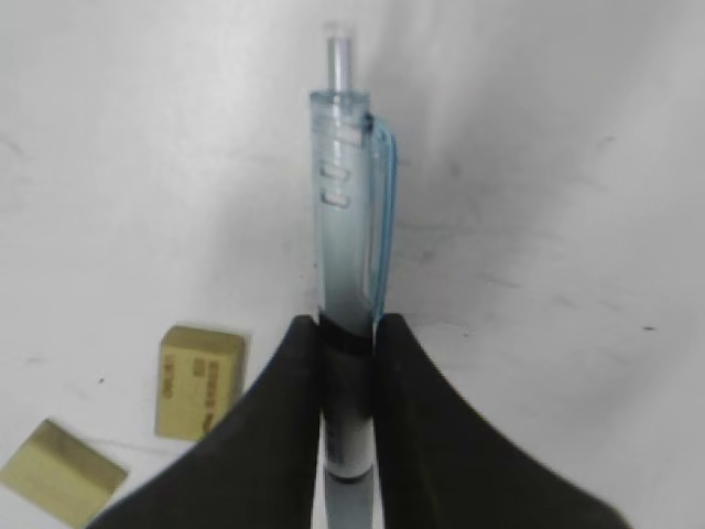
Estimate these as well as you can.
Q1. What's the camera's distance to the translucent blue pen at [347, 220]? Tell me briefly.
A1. The estimated depth of the translucent blue pen at [347, 220] from the camera is 10.0 cm.

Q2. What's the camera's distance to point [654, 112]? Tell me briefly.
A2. The estimated depth of point [654, 112] from the camera is 14.9 cm.

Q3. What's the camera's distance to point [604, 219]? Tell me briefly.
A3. The estimated depth of point [604, 219] from the camera is 16.1 cm.

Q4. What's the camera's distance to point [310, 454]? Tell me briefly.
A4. The estimated depth of point [310, 454] from the camera is 9.0 cm.

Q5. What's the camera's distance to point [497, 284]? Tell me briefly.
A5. The estimated depth of point [497, 284] from the camera is 16.9 cm.

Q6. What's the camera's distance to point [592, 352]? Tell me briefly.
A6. The estimated depth of point [592, 352] from the camera is 17.9 cm.

